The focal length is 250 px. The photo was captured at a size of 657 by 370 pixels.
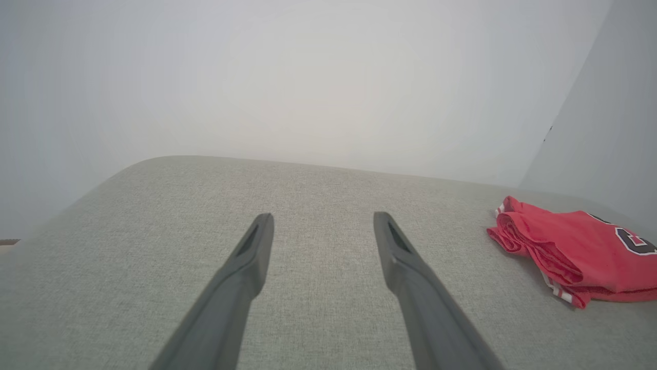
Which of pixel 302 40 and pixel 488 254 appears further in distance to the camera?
pixel 302 40

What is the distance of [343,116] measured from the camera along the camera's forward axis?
64.8cm

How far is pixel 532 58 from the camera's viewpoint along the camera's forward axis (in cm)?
59.6

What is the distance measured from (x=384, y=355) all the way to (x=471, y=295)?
0.402ft

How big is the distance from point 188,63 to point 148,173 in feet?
1.022

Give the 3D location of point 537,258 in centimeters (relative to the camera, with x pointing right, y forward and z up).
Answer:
(24.8, 28.9, -7.4)

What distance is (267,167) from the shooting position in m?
0.478

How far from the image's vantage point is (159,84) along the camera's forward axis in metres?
0.590

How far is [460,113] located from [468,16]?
0.219m

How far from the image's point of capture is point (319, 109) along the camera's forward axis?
2.088ft

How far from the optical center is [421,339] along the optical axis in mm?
63

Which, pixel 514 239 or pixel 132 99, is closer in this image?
pixel 514 239

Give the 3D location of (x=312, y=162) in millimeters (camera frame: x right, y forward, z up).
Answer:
(-44, 704, 94)

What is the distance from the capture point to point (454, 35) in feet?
1.852

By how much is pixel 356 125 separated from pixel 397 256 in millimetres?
617

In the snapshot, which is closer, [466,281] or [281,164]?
[466,281]

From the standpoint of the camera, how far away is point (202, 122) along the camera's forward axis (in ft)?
2.093

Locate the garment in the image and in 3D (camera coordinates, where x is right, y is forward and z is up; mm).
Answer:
(575, 255), at (286, 276, -68)
